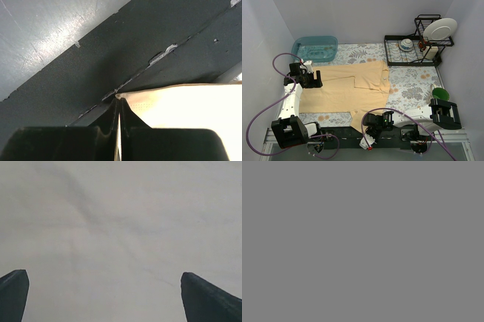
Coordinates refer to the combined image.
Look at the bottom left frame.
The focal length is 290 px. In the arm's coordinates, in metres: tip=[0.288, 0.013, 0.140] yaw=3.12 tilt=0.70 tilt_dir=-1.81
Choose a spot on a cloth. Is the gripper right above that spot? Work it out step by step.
Cloth: at (112, 196)
Where the gripper would land: (81, 237)
Gap right in the picture ≈ 0.028 m
Gap up in the picture ≈ 0.038 m
Picture right, in the arm's axes = (cos(yaw), sin(yaw)) = (cos(3.12), sin(3.12)) = (-1.000, 0.022)
Picture up, in the arm's axes = (-sin(yaw), cos(yaw)) = (-0.022, -1.000)
Move = gap right * picture right + gap up * picture up = 0.028 * (-1.000, 0.022) + 0.038 * (-0.022, -1.000) = (-0.029, -0.037) m
Goal = tip + move = (0.288, 0.013) + (-0.029, -0.037) = (0.259, -0.024) m
Length of the move = sqrt((-0.029)^2 + (-0.037)^2) = 0.047 m
Lined up (within 0.02 m)? 0.047 >= 0.02, so no
